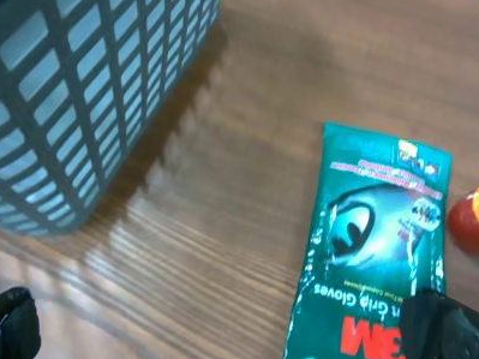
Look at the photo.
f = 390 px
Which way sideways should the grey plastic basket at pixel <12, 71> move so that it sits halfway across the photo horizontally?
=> right
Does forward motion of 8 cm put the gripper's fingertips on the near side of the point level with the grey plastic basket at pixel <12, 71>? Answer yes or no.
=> yes
